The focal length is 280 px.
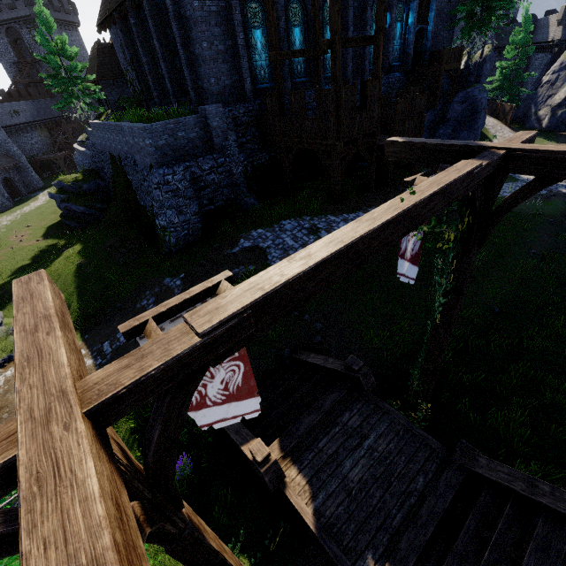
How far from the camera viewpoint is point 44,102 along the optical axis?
151ft

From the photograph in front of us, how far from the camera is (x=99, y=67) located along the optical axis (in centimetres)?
2980

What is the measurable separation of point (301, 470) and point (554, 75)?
5014cm

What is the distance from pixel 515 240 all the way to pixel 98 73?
40.1 metres

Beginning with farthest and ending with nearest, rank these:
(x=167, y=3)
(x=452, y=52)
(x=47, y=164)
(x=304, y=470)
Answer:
(x=47, y=164)
(x=452, y=52)
(x=167, y=3)
(x=304, y=470)

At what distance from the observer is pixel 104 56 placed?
30.2m

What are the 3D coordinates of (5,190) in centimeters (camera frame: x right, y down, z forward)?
(-3509, -1170, 3581)

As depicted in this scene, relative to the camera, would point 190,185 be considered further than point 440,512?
Yes

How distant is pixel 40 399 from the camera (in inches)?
57.5

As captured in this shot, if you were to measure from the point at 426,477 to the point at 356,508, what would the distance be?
1.51m

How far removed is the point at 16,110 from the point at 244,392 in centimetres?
5981

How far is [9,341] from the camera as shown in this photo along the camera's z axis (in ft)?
44.2

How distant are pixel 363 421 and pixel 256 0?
20.6 meters

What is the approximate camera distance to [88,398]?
1.48m

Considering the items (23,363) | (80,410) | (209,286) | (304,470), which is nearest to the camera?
(80,410)

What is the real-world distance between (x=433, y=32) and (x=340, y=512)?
3564cm

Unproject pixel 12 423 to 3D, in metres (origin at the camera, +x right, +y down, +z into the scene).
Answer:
(-1.35, 0.70, 1.42)

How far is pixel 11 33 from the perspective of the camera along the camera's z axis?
1778 inches

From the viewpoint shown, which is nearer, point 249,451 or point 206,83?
point 249,451

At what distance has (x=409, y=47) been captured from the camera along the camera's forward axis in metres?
23.6

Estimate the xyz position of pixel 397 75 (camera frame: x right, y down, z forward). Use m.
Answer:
(9.64, -17.46, 23.83)

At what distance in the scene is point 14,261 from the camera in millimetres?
21859

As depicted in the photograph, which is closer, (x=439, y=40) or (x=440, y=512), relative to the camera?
(x=440, y=512)
